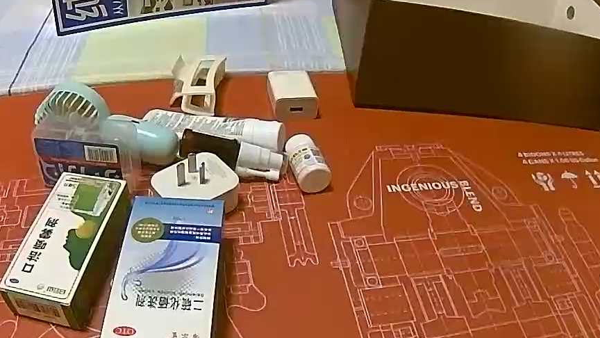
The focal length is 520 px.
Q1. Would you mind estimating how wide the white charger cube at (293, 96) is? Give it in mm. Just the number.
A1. 43

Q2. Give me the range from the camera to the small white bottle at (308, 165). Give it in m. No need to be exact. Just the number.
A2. 0.41

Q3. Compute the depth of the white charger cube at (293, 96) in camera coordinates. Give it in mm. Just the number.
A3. 473

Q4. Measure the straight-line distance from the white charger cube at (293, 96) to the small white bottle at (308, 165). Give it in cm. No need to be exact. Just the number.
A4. 10

